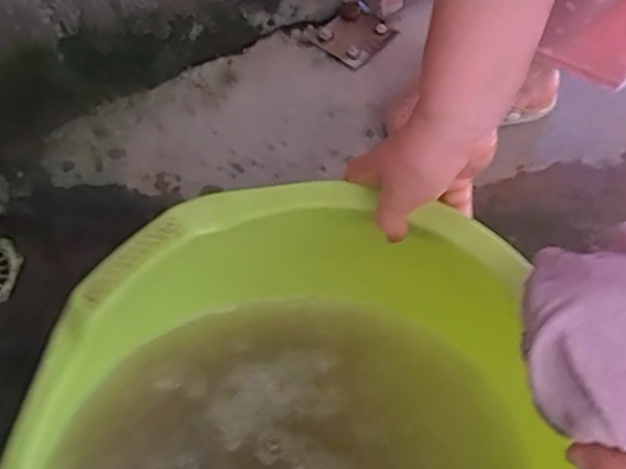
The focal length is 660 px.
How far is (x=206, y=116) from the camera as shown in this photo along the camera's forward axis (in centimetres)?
86.5

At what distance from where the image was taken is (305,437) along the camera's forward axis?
1.793 feet

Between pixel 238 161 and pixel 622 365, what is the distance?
0.617 meters

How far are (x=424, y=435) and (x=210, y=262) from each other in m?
0.221

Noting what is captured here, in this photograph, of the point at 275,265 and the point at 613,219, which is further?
the point at 613,219

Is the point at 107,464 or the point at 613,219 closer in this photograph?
the point at 107,464

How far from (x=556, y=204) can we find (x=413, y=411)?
0.350 m

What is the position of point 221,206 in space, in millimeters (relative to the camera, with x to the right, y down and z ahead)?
(-67, -23, 504)

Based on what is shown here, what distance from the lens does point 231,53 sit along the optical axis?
0.883 metres

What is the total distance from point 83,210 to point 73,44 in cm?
20.0

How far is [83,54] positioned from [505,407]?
1.952 feet

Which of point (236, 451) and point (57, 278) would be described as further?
point (57, 278)

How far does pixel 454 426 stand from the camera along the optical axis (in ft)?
1.795

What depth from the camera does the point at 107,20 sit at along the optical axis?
75.1 centimetres

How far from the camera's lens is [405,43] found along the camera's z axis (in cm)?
89.1

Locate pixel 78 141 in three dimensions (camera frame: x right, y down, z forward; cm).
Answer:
(-29.2, -12.1, 85.0)

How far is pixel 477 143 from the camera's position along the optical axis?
1.277ft

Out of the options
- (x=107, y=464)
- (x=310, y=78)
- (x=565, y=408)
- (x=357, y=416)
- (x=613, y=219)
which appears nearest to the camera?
(x=565, y=408)

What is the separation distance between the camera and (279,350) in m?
0.572

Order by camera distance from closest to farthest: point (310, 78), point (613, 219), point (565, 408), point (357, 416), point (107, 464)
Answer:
point (565, 408) < point (107, 464) < point (357, 416) < point (613, 219) < point (310, 78)

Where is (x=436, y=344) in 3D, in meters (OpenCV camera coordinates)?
(0.108, 0.093, 0.577)

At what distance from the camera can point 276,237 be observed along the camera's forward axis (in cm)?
57.6

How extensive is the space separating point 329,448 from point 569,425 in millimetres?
271
